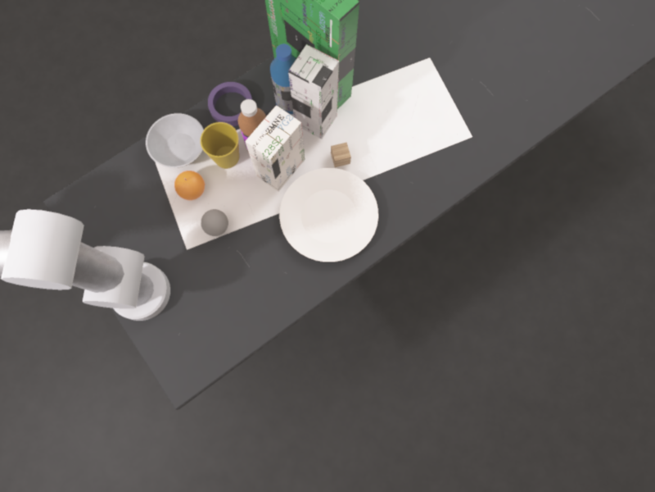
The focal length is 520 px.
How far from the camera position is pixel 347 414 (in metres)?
1.646

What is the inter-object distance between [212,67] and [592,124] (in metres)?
1.417

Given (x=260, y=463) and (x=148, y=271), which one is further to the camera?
(x=260, y=463)

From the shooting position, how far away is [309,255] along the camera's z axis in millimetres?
1090

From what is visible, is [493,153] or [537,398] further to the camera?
[537,398]

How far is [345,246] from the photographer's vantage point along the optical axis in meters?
1.102

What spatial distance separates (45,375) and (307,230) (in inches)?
44.00

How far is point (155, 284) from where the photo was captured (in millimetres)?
1056

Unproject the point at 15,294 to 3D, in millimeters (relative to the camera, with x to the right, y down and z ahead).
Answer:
(-1040, 162, 1741)

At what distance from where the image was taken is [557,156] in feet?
6.148

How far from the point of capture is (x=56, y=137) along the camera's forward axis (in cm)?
188.8

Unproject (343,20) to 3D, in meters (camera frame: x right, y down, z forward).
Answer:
(0.028, -0.392, 0.911)

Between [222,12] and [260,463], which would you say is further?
[222,12]

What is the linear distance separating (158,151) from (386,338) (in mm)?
940

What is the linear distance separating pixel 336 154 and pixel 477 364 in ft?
3.048

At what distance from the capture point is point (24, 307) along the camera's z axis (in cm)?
173.0

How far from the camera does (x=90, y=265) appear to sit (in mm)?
814
